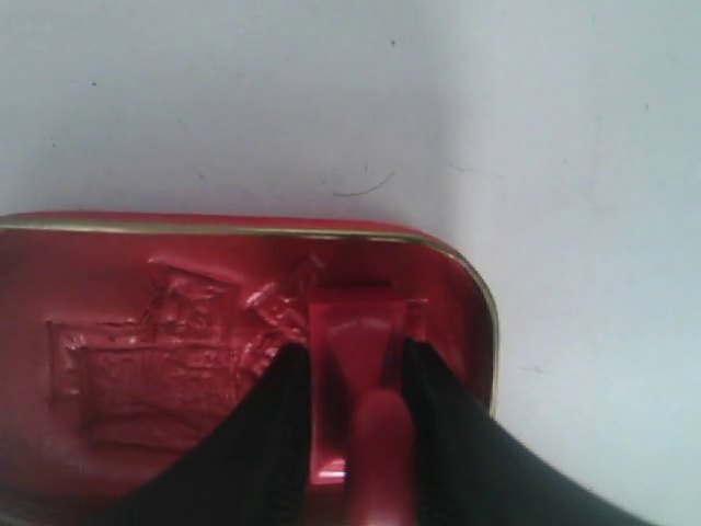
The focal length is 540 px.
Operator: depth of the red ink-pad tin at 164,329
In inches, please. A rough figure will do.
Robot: About 6 inches.
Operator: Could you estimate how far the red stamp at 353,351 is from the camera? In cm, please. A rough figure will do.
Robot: About 11 centimetres.
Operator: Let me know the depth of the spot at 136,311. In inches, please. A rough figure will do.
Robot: About 5 inches.
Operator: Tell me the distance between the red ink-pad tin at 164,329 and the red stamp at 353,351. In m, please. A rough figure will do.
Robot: About 0.06 metres.
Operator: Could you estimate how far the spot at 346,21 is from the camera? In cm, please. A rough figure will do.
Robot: About 14 centimetres.
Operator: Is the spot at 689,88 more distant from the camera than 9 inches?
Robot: Nope.
